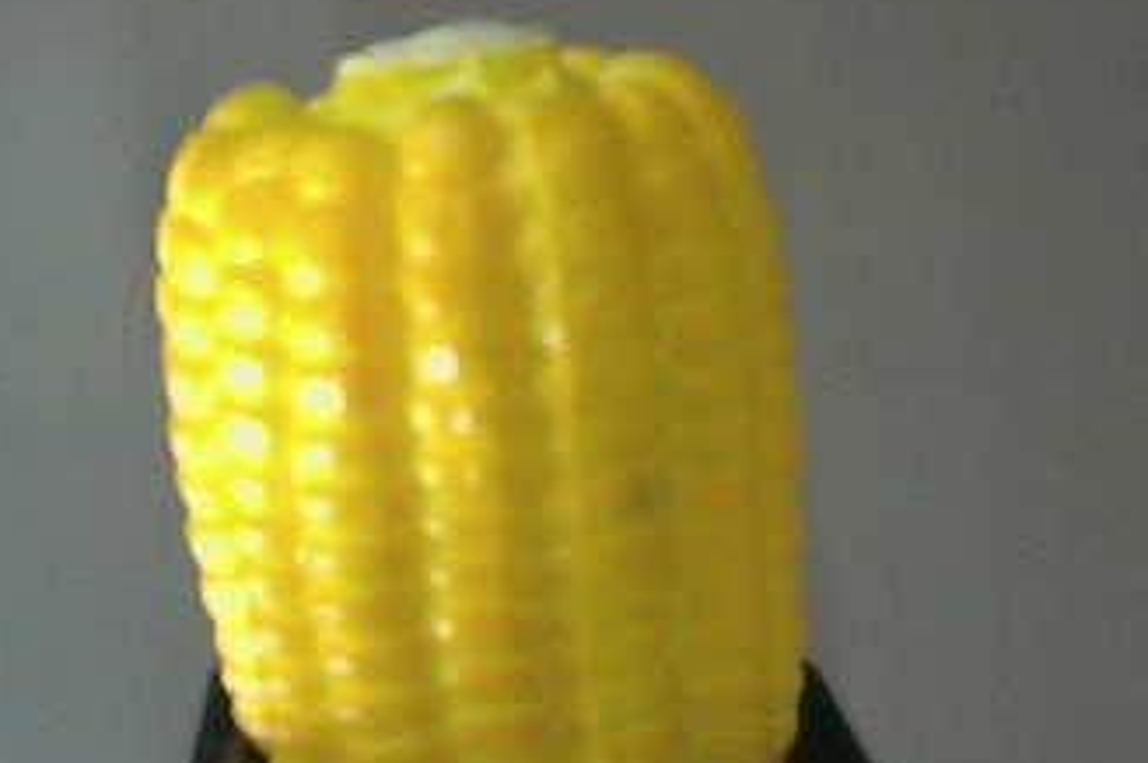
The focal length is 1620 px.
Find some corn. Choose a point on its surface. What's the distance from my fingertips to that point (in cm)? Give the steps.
Where the fingertips would meet: pixel (509, 758), depth: about 16.0 cm
Corn: pixel (481, 365), depth: about 11.8 cm
Ahead = object depth - fingertip depth = 11.8 - 16.0 = -4.2 cm
Right of the fingertips: about -0.5 cm
Down from the fingertips: about -4.4 cm
Straight-line distance = sqrt(ahead^2 + right^2 + down^2) = sqrt((-4.2)^2 + (-0.5)^2 + (-4.4)^2) = 6.1 cm
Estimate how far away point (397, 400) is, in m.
0.119
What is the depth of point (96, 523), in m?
0.215
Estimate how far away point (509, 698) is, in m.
0.121
